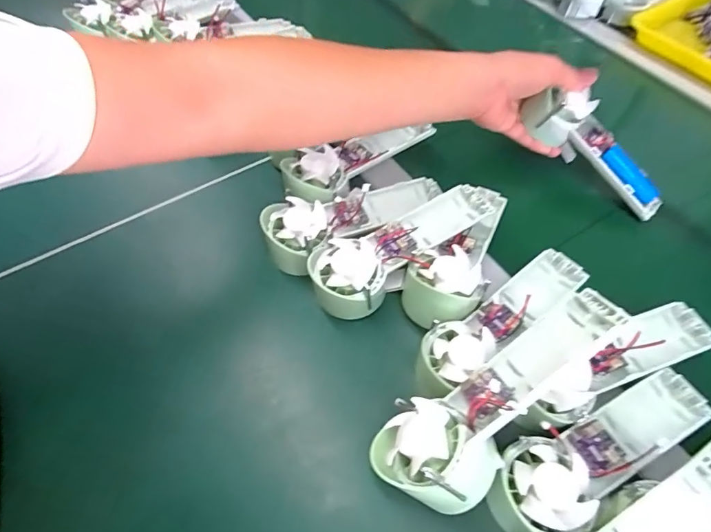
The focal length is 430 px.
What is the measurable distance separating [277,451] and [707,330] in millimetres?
615

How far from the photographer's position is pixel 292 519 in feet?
2.226

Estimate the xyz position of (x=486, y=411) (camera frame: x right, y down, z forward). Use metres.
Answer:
(0.081, 0.090, 0.267)

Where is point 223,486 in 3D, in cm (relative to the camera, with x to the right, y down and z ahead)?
(-20.9, 34.8, 67.7)

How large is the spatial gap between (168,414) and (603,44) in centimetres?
87.1

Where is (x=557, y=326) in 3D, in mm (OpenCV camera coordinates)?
(130, 39, 278)

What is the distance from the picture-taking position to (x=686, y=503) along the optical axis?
244 mm

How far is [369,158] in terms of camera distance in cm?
43.6

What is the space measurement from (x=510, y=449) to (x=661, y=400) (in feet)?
0.422

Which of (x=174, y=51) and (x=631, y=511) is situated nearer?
(x=631, y=511)

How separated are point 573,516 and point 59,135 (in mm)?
360

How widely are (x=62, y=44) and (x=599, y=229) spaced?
0.478 meters

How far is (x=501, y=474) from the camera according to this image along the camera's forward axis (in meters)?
0.271

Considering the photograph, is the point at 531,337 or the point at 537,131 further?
the point at 537,131

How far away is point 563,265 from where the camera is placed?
1.246 ft

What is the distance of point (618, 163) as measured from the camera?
0.433m

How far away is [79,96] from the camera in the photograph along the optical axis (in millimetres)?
230

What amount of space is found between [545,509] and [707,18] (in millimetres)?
752

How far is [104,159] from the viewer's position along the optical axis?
262 millimetres

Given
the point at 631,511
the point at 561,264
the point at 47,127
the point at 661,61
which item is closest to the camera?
the point at 47,127

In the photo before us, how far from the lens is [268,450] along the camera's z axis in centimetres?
71.8

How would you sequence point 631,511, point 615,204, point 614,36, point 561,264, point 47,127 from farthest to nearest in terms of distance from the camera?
point 614,36 > point 615,204 > point 561,264 > point 631,511 > point 47,127

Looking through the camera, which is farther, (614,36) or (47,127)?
(614,36)
